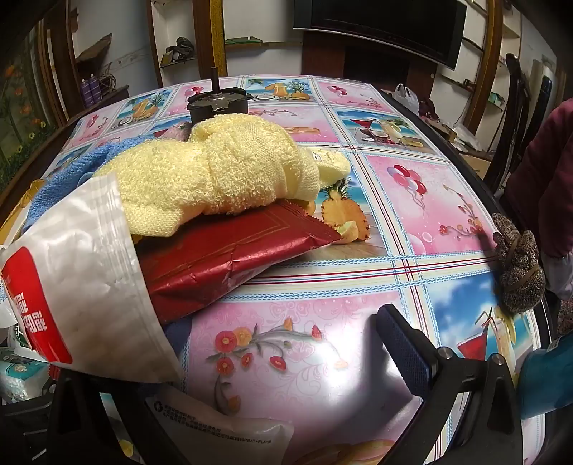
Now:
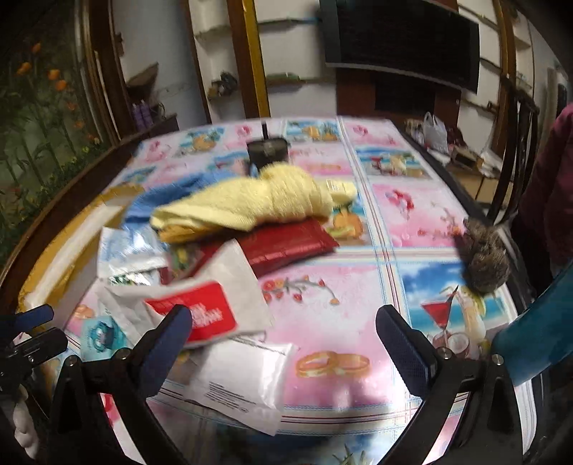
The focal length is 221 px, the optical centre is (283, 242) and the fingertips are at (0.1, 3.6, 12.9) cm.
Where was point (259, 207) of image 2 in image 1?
[185, 187]
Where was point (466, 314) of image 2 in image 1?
[500, 346]
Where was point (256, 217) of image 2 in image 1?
[180, 207]
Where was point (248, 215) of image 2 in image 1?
[165, 204]
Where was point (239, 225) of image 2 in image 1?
[150, 226]
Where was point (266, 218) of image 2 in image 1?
[201, 207]
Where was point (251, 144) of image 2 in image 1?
[196, 99]
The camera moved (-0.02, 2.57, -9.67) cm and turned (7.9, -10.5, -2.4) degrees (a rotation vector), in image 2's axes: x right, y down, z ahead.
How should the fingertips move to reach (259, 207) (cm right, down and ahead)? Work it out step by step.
Same point in image 1: (185, 187)
Lens distortion: small
With the camera's turn undone = (185, 187) rotated by (-7.9, 10.5, 2.4) degrees = (234, 218)
Shift in x = 234 − 259 = -25 px
Pixels from centre = 234 − 283 = -49 px
Depth = (focal length × move right − pixels from centre × move ahead) ÷ shift = (221 × (-0.02) − (-49) × (-9.67)) ÷ (-25) = (-4.42 − 473.83) ÷ (-25) = -478.25 ÷ (-25) = 19.1 cm
Right of the camera = (x − centre x) × depth ÷ focal length = (259 − 283) × 19.1 ÷ 221 = -2.1 cm
Down from the camera = (y − centre y) × depth ÷ focal length = (207 − 242) × 19.1 ÷ 221 = -3.0 cm
From the fingertips = (right, down, depth) − fingertips = (-2.1, -3.0, 19.1) − (0.1, 3.6, 12.9) = (-2.2, -6.6, 6.2) cm
Between the fingers? no
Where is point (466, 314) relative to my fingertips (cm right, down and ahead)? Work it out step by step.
Same point in image 1: (500, 346)
Lens distortion: too large to triangulate
Estimated depth ≈ 14.2 cm
Right of the camera ≈ 16.7 cm
Down from the camera ≈ 6.6 cm
From the fingertips = (right, down, depth) − fingertips = (16.7, 6.6, 14.2) − (0.1, 3.6, 12.9) = (16.6, 3.0, 1.3) cm
Between the fingers? no
